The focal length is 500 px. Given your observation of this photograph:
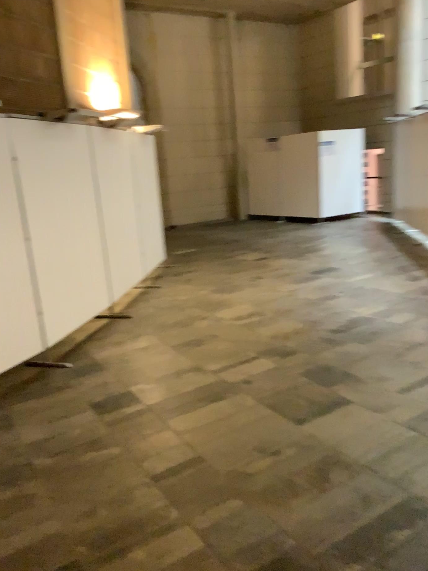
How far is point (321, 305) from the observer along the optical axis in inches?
196

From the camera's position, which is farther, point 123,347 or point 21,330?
point 123,347

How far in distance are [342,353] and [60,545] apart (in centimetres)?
245

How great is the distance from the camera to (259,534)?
207 cm

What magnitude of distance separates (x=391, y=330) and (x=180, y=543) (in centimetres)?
279

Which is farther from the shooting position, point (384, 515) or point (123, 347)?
point (123, 347)

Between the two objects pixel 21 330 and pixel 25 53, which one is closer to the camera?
pixel 21 330

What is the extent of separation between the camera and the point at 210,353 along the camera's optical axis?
13.2ft

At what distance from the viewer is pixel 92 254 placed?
15.7 feet

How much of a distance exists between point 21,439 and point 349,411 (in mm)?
1967

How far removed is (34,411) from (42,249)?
133 centimetres

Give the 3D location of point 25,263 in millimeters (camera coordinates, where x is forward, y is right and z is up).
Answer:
(3787, -1440, 166)

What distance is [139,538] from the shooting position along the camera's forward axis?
210 centimetres

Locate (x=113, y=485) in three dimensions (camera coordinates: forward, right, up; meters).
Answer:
(2.46, -0.50, -0.99)

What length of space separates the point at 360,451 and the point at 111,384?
1.84 m

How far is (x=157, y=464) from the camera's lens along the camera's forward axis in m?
2.60

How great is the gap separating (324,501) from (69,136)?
3582 mm

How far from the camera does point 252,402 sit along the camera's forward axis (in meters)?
3.19

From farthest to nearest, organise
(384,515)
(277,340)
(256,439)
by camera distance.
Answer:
(277,340) > (256,439) > (384,515)

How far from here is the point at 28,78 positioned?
4.28 metres

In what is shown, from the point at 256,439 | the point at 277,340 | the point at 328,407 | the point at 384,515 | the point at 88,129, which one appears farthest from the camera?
the point at 88,129

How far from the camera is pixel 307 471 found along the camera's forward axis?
8.05 feet

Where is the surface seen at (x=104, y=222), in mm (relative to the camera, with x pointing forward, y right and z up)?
(4986, -1105, 638)
